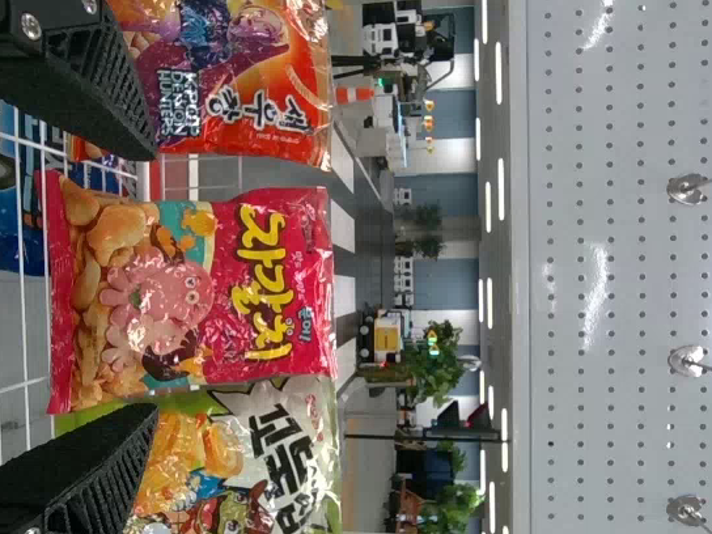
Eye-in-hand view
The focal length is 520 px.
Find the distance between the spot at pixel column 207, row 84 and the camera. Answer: 41 cm.
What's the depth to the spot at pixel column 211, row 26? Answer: Depth: 41 cm.
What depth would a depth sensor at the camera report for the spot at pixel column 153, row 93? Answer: Around 40 cm.
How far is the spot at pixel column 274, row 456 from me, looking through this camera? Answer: Approximately 43 cm.
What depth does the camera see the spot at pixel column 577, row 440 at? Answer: The spot at pixel column 577, row 440 sits about 43 cm away.
